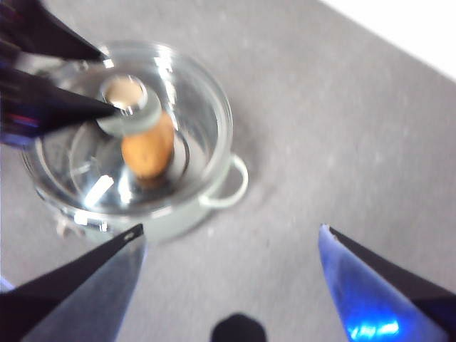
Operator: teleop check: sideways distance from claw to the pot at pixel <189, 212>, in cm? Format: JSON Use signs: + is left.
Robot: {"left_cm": 5}
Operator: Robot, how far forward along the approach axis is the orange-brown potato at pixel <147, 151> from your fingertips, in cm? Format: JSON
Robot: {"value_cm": 27}
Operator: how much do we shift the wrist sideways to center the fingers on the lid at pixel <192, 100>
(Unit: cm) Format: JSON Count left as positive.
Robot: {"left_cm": 6}
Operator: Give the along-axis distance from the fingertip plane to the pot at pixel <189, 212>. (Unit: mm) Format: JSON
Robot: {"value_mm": 223}
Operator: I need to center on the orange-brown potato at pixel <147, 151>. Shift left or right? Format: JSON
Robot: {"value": "left"}
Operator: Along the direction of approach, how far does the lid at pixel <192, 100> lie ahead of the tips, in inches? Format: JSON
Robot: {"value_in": 13}
